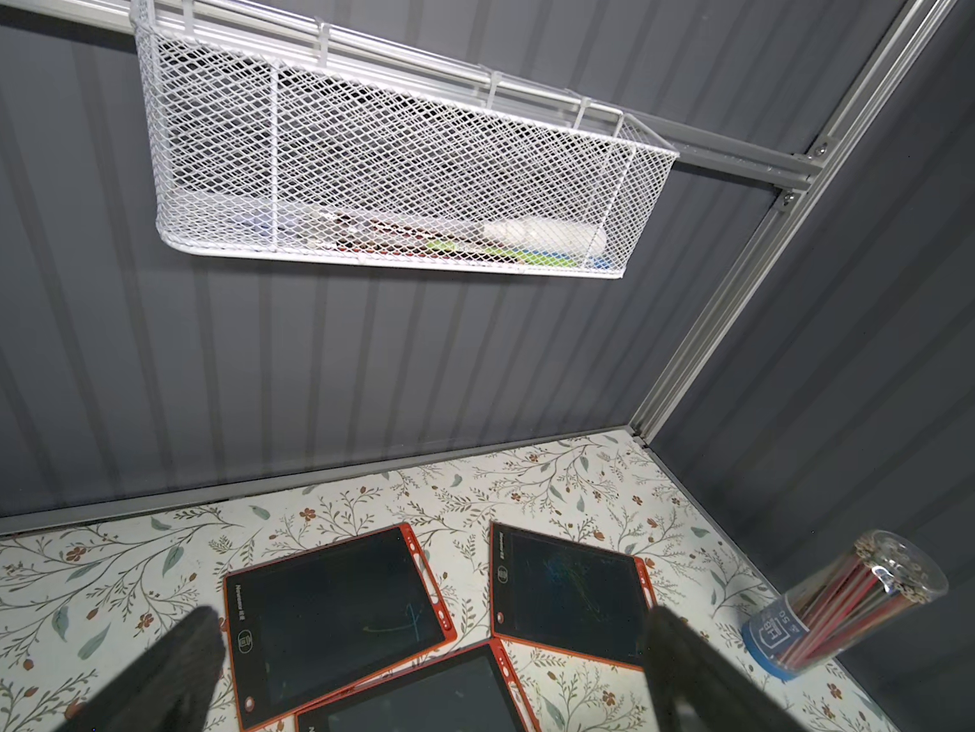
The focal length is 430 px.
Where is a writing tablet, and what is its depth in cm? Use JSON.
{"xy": [448, 712], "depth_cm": 41.7}
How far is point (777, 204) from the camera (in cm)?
61.3
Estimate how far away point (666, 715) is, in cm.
8.4
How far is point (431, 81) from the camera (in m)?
0.348
